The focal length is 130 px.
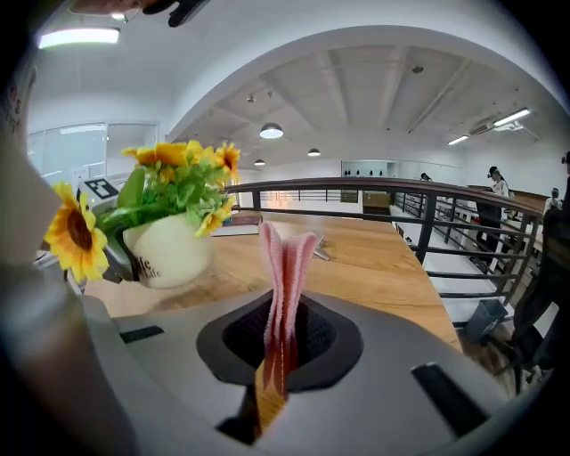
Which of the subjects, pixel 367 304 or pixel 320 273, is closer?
pixel 367 304

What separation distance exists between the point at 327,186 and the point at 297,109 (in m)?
4.191

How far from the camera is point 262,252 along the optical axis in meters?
0.400

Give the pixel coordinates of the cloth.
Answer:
(283, 268)

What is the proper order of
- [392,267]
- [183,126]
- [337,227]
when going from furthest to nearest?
[183,126], [337,227], [392,267]

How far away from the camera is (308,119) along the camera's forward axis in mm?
3970

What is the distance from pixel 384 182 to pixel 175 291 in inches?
37.86

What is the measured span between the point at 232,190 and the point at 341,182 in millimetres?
970

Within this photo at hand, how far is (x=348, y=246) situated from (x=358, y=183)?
47.4 cm

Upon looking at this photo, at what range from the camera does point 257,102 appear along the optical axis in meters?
2.840

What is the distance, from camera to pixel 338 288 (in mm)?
240

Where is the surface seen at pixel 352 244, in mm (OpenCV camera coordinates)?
(219, 62, 418)

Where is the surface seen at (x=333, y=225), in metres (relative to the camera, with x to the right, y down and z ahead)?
(0.223, 0.000, 0.611)

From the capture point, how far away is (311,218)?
74.2 cm

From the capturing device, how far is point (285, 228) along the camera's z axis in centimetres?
60.4

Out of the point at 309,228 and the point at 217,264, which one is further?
the point at 309,228

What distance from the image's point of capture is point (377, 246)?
39.2 centimetres

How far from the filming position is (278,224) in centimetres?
65.9
